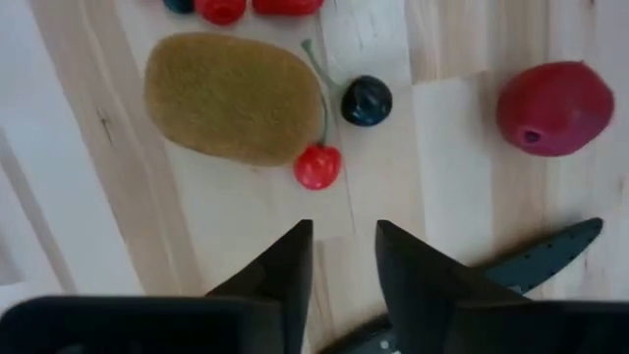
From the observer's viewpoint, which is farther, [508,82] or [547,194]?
[547,194]

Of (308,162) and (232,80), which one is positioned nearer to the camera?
(232,80)

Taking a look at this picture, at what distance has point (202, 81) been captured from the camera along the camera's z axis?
0.375 ft

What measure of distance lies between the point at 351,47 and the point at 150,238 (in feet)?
0.504

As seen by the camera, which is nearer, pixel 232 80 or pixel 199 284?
pixel 232 80

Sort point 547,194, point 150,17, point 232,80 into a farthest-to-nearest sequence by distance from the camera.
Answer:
point 547,194 > point 150,17 > point 232,80

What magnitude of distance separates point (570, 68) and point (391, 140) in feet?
0.286

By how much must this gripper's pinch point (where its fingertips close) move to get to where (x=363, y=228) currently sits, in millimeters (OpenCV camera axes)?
(18, 12, 86)

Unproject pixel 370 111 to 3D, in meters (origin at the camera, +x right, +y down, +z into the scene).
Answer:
(0.027, -0.034, 0.160)

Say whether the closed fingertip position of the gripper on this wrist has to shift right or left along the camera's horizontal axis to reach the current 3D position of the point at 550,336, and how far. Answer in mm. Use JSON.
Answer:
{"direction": "right", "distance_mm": 17}

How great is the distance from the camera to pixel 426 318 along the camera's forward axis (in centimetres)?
6.8

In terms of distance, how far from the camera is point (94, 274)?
0.186 meters

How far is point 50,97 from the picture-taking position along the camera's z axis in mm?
159

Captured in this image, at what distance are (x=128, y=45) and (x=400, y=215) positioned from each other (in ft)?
0.566

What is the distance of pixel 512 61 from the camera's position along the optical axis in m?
0.176

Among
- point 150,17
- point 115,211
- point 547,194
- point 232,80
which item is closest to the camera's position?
point 232,80

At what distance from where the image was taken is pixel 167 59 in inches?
4.53

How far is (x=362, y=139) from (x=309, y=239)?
101 millimetres

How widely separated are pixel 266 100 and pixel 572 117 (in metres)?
0.137

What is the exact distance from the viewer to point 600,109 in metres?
0.146

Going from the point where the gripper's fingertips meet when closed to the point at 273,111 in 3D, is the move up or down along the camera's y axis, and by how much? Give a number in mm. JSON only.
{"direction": "up", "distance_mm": 44}

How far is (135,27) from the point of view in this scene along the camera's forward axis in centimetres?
15.4

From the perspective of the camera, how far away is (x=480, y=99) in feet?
0.591

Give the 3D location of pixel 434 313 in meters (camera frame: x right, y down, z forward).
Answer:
(0.024, 0.027, 0.064)

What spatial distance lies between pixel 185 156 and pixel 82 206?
6.4cm

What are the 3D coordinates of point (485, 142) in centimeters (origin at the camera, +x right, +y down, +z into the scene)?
(9.9, -2.2, 18.7)

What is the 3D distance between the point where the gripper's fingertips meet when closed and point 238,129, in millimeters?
55
